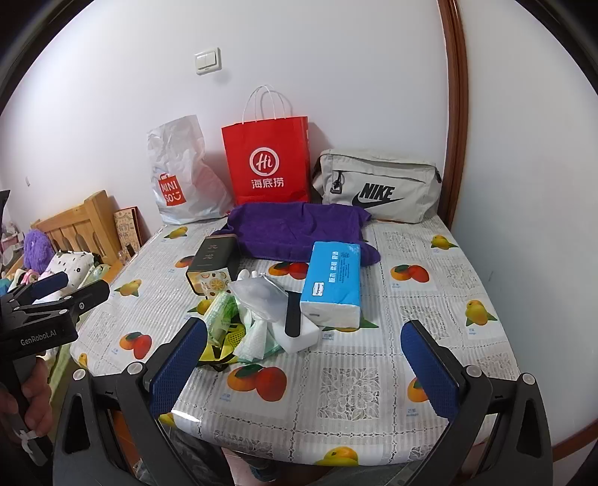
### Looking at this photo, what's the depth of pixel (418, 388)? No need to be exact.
24 centimetres.

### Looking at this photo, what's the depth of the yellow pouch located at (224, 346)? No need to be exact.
30 centimetres.

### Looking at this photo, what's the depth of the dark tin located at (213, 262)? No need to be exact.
40 centimetres.

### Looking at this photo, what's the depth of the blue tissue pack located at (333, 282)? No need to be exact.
34 centimetres.

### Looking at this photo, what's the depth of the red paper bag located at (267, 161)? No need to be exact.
60 centimetres.

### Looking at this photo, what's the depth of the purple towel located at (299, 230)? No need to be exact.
58 centimetres.

